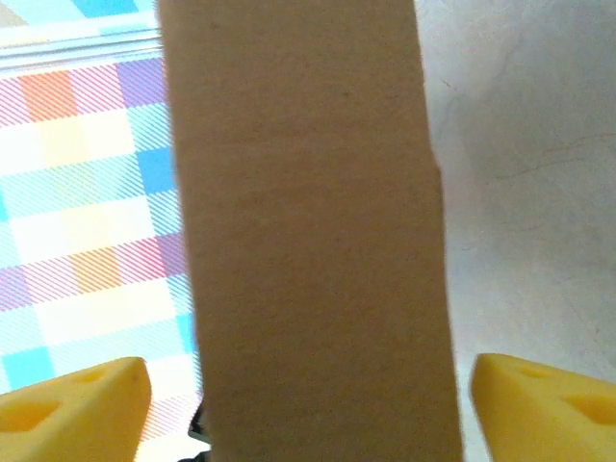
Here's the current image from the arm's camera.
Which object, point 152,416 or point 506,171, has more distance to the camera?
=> point 152,416
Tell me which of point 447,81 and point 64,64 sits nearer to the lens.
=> point 447,81
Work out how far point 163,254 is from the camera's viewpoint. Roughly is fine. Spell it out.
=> seventy-eight centimetres
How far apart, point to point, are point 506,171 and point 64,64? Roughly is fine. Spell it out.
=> eighty-one centimetres
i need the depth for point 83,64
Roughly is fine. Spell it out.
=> seventy-two centimetres
